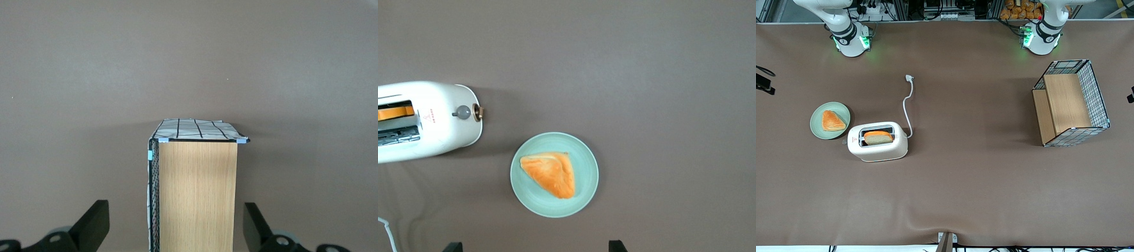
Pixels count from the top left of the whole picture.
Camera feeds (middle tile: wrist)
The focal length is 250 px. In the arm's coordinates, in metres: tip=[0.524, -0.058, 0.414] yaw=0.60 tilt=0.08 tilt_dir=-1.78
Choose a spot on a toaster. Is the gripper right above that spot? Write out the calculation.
Toaster: pixel (443, 128)
Spot straight below the gripper: (561, 144)
Gap right in the picture ≈ -0.189 m
Gap up in the picture ≈ 0.052 m
Picture right, in the arm's axes = (cos(yaw), sin(yaw)) = (cos(0.60), sin(0.60)) = (0.825, 0.565)
Picture up, in the arm's axes = (-sin(yaw), cos(yaw)) = (-0.565, 0.825)
Move = gap right * picture right + gap up * picture up = -0.189 * (0.825, 0.565) + 0.052 * (-0.565, 0.825) = (-0.185, -0.064) m
Goal = tip + move = (0.524, -0.058) + (-0.185, -0.064) = (0.339, -0.122) m
Length of the move = sqrt((-0.185)^2 + (-0.064)^2) = 0.196 m
Lined up (within 0.02 m)? 0.196 >= 0.02, so no
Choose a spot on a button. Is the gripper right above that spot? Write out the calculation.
Button: pixel (477, 112)
Spot straight below the gripper: (561, 144)
Gap right in the picture ≈ -0.174 m
Gap up in the picture ≈ 0.075 m
Picture right, in the arm's axes = (cos(yaw), sin(yaw)) = (cos(0.60), sin(0.60)) = (0.825, 0.565)
Picture up, in the arm's axes = (-sin(yaw), cos(yaw)) = (-0.565, 0.825)
Move = gap right * picture right + gap up * picture up = -0.174 * (0.825, 0.565) + 0.075 * (-0.565, 0.825) = (-0.186, -0.036) m
Goal = tip + move = (0.524, -0.058) + (-0.186, -0.036) = (0.338, -0.094) m
Length of the move = sqrt((-0.186)^2 + (-0.036)^2) = 0.189 m
Lined up (within 0.02 m)? 0.189 >= 0.02, so no
